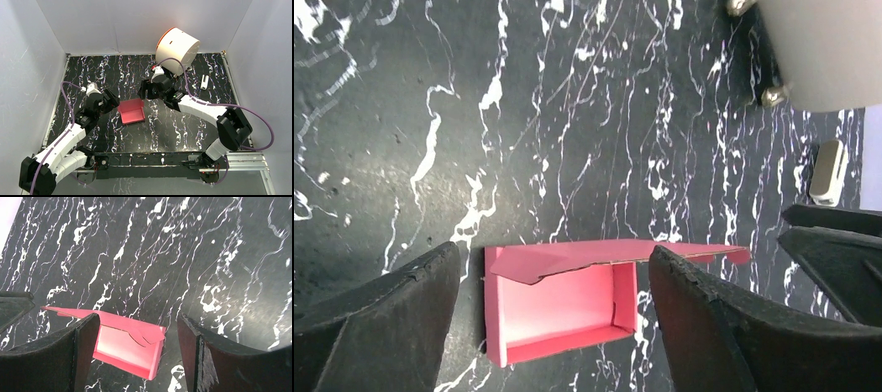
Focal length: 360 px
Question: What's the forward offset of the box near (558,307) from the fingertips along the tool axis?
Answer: about 4.3 centimeters

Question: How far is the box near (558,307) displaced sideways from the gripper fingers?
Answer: 0.2 centimeters to the right

